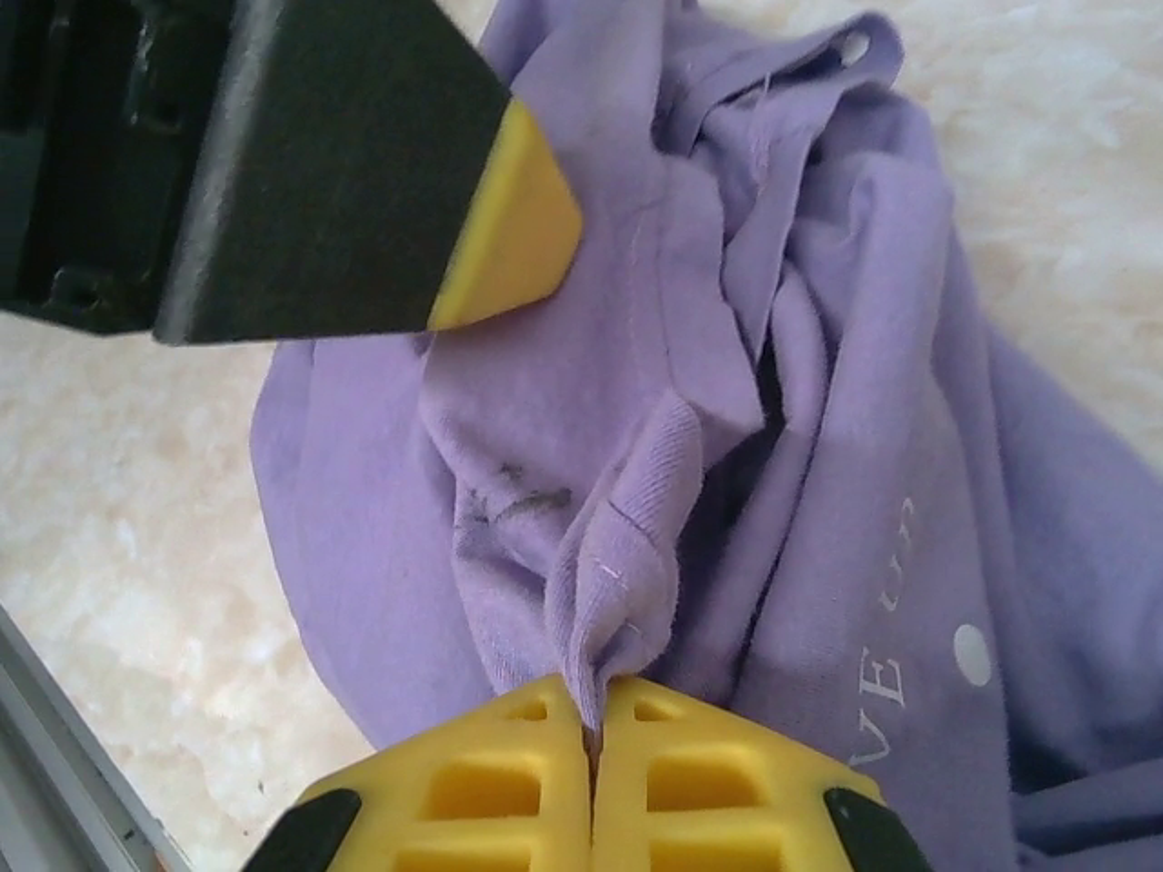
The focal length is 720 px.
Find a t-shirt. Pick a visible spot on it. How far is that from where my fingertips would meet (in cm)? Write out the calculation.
Where the fingertips would meet: at (586, 713), depth ≈ 9.3 cm
T-shirt: at (782, 426), depth ≈ 13.6 cm
Ahead = object depth - fingertip depth = 13.6 - 9.3 = 4.3 cm
Right of the fingertips ≈ 3.8 cm
Down from the fingertips ≈ -3.9 cm
Distance = √(ahead² + right² + down²) = √(4.3² + 3.8² + (-3.9)²) = 6.9 cm
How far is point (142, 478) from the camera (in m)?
0.328
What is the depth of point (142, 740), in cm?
25.2
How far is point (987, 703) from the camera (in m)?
0.131
